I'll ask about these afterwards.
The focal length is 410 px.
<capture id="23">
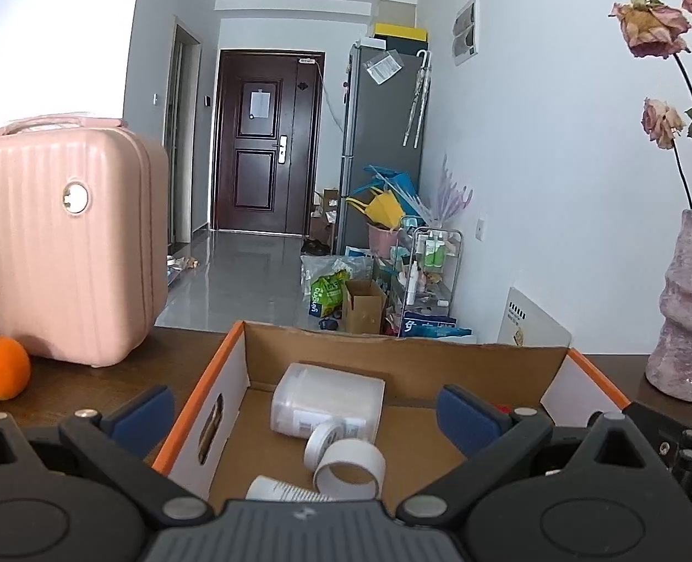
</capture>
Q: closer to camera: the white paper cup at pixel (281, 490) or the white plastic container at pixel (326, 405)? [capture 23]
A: the white paper cup
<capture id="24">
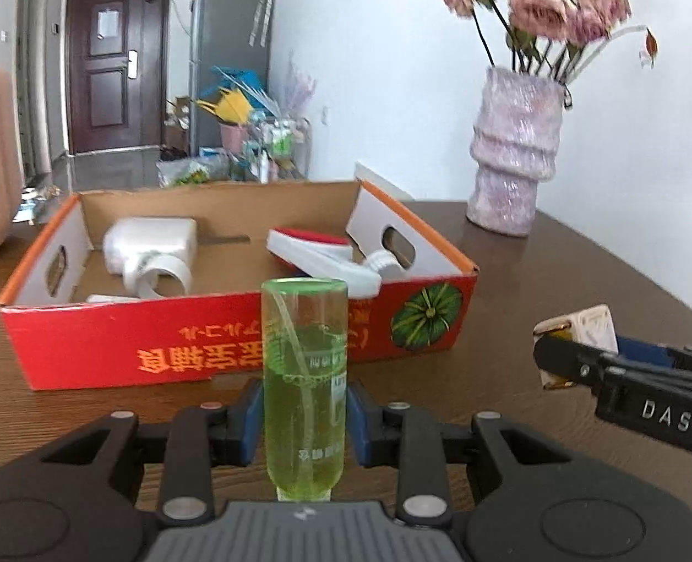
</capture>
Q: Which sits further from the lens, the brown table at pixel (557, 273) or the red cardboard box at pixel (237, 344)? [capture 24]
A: the brown table
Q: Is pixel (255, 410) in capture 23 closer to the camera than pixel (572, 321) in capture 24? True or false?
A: false
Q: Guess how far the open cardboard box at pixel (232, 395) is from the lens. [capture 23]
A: 31.9 centimetres
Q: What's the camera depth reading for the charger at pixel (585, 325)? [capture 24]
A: 18.8 centimetres
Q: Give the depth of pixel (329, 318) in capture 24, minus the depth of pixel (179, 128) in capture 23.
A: -338.0 centimetres
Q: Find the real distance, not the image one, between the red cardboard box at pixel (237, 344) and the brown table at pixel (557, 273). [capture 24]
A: 43.5 centimetres
